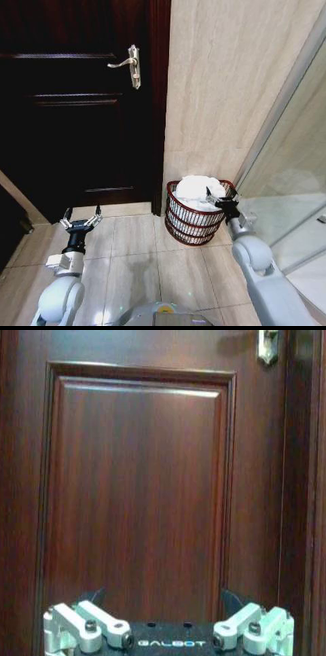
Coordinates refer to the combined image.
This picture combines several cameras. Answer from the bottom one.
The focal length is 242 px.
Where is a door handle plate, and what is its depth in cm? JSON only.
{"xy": [267, 347], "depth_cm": 55.3}
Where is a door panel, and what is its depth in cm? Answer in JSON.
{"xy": [132, 488], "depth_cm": 55.7}
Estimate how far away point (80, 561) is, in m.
0.554
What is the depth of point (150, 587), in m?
0.552
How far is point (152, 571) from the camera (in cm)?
55.3
